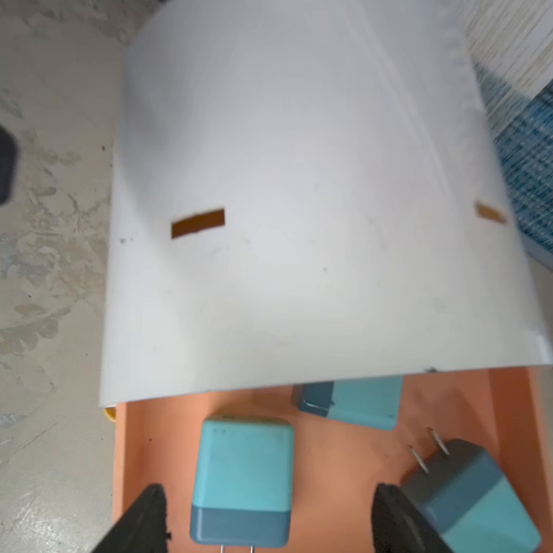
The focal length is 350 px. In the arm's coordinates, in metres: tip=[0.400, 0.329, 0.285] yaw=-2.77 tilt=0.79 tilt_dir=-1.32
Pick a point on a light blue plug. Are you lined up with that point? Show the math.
Light blue plug: pixel (243, 469)
Spot straight below the gripper: (258, 482)
Gap right in the image ≈ -0.007 m
Gap up in the image ≈ 0.004 m
Image right, in the arm's axes = (cos(yaw), sin(yaw)) = (cos(-2.77), sin(-2.77)) = (-0.932, -0.363)
Image up, in the arm's axes = (-sin(yaw), cos(yaw)) = (0.363, -0.932)
Move = gap right × image right + gap up × image up = -0.007 × (-0.932, -0.363) + 0.004 × (0.363, -0.932) = (0.008, -0.001) m
Target = tip + move = (0.400, 0.329) + (0.008, -0.001) = (0.408, 0.328) m
Distance to move = √(0.008² + (-0.001)²) = 0.008 m
Lined up (within 0.02 m)? 0.008 < 0.02, so yes
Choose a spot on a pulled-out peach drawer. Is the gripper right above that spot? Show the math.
Pulled-out peach drawer: pixel (341, 474)
Spot straight below the gripper: (258, 482)
Gap right in the image ≈ 0.043 m
Gap up in the image ≈ -0.001 m
Image right, in the arm's axes = (cos(yaw), sin(yaw)) = (cos(-2.77), sin(-2.77)) = (-0.932, -0.363)
Image up, in the arm's axes = (-sin(yaw), cos(yaw)) = (0.363, -0.932)
Move = gap right × image right + gap up × image up = 0.043 × (-0.932, -0.363) + (-0.001) × (0.363, -0.932) = (-0.040, -0.015) m
Target = tip + move = (0.400, 0.329) + (-0.040, -0.015) = (0.360, 0.314) m
Distance to move = √((-0.040)² + (-0.015)²) = 0.043 m
Lined up (within 0.02 m)? 0.043 ≥ 0.02, so no
